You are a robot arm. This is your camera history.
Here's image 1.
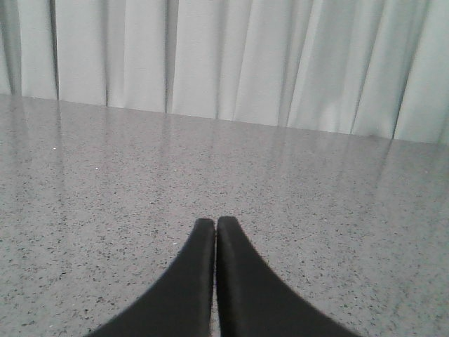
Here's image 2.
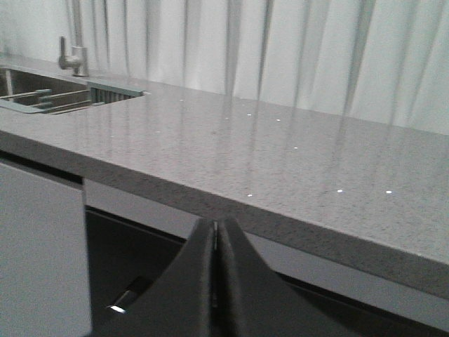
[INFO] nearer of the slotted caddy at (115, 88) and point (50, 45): slotted caddy at (115, 88)
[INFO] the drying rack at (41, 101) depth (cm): 94.0
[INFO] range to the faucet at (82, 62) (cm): 120.4
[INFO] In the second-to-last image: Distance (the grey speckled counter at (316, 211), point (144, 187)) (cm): 21.3
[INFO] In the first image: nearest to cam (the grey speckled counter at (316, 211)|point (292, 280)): point (292, 280)
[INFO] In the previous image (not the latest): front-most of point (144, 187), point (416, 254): point (416, 254)
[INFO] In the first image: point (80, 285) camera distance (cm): 26.9
